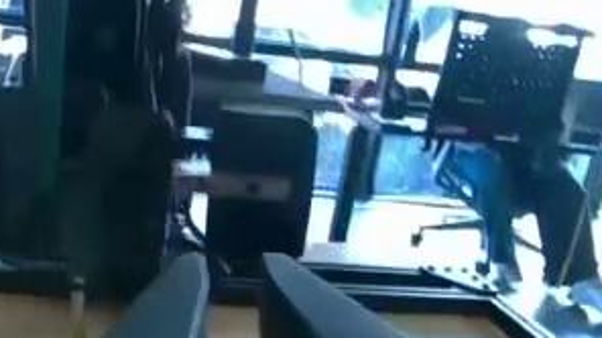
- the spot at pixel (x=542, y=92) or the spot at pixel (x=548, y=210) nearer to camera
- Should be the spot at pixel (x=542, y=92).
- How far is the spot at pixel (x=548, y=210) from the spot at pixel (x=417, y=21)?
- Around 127cm, point to point.
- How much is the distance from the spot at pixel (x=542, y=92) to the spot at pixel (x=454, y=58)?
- 35cm
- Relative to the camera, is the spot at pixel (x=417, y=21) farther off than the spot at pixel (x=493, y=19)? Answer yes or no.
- Yes.
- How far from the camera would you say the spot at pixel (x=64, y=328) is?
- About 52cm.
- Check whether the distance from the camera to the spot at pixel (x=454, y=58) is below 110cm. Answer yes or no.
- No.
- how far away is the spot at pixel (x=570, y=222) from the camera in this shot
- About 303cm from the camera.
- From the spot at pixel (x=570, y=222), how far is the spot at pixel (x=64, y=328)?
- Close to 283cm.
